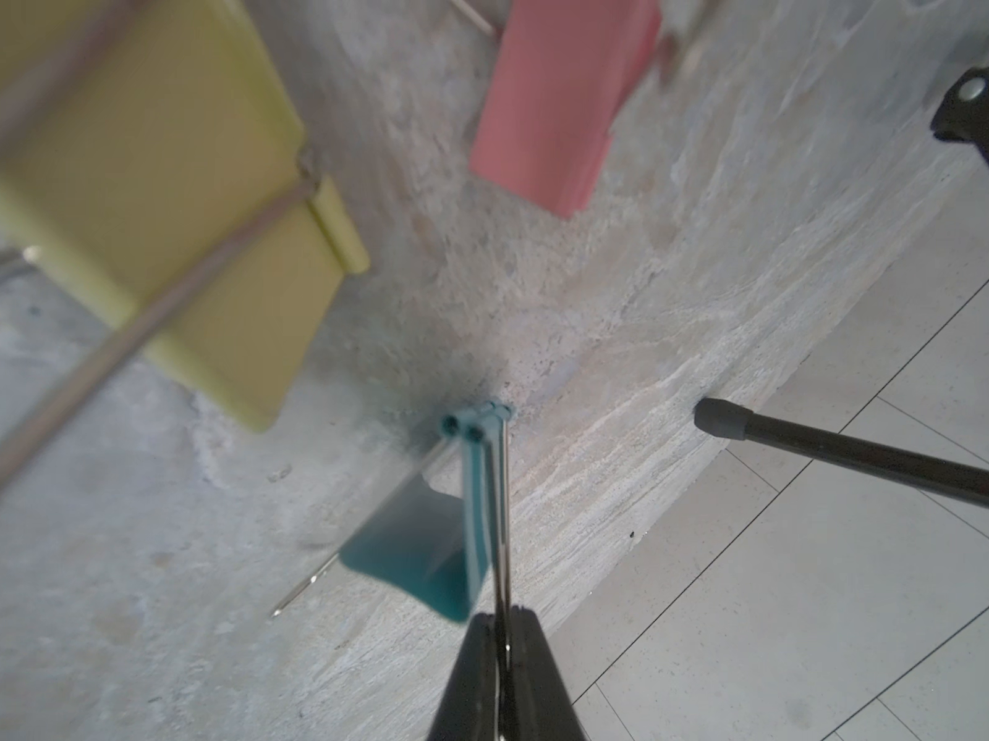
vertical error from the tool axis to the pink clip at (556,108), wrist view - 9.6 cm up
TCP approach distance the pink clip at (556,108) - 1.1 cm
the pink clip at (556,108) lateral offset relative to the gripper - 0.7 cm to the right
